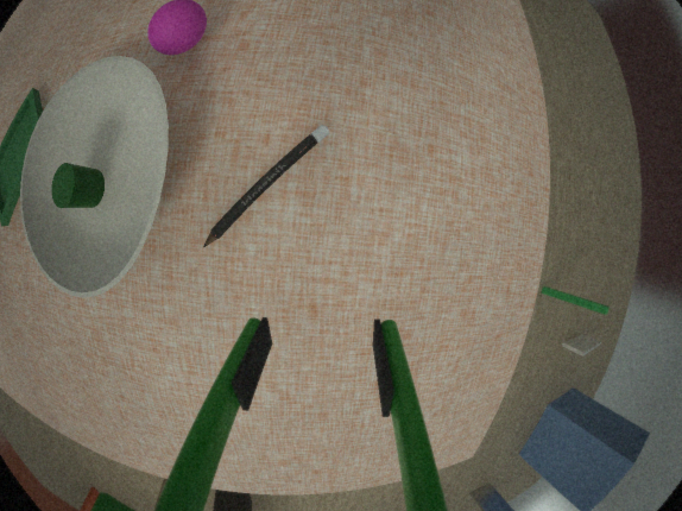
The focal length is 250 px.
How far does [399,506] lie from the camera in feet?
4.514

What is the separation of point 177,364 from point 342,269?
13.6 cm

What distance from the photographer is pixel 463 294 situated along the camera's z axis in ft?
0.580

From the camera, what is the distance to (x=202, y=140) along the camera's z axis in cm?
12.5

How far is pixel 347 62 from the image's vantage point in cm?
13.3

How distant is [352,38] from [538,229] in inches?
8.93

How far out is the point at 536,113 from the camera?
16.9cm

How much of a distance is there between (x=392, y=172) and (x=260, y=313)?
0.120 meters

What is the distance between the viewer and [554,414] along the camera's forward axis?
1.447 meters

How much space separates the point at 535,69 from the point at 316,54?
24.0cm

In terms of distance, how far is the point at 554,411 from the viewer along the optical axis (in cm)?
145.6

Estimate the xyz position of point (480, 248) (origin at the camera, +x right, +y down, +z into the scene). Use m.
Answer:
(0.106, -0.004, 0.174)

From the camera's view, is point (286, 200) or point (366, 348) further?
point (366, 348)

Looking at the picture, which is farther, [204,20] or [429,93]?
[429,93]

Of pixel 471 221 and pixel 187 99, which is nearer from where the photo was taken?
pixel 187 99

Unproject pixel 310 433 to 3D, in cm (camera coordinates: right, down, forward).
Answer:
(-2.6, 14.5, 17.2)

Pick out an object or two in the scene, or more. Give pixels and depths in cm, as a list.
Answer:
- ball [177, 26]: 7.9 cm
- cylinder [79, 187]: 8.5 cm
- pencil [266, 182]: 13.1 cm
- bowl [109, 150]: 10.7 cm

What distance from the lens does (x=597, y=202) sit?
4.198ft
